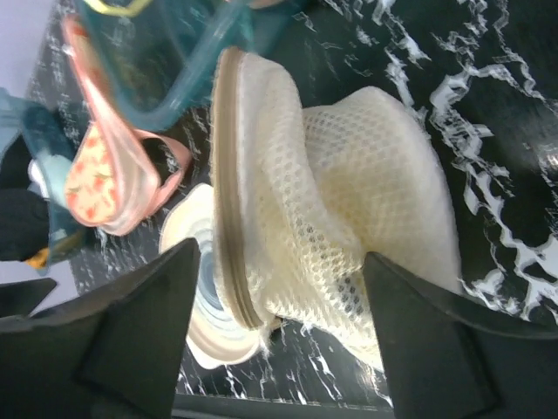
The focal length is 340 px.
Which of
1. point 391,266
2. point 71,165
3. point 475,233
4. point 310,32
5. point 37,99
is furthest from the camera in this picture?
point 37,99

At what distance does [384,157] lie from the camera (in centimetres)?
16.6

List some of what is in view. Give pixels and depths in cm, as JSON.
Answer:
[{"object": "bag", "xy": [349, 192], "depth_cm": 17.1}]

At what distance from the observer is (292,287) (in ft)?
0.496

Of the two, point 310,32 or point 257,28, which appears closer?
point 310,32

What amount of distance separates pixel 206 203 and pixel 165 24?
217 mm

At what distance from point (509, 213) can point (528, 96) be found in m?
0.066

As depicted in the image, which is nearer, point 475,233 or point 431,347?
point 431,347

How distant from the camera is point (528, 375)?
0.053 metres

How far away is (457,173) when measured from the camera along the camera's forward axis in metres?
0.215

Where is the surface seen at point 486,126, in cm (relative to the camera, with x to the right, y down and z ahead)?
(12.1, -5.2, 20.0)

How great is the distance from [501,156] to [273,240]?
149 mm

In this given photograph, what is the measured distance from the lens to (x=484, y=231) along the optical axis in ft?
0.689

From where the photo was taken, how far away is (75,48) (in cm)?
32.8

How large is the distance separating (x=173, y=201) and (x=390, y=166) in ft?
1.112

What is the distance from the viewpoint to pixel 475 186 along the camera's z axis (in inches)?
8.24

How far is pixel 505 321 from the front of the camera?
0.072 m

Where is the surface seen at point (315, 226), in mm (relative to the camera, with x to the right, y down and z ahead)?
(14, 6, 146)
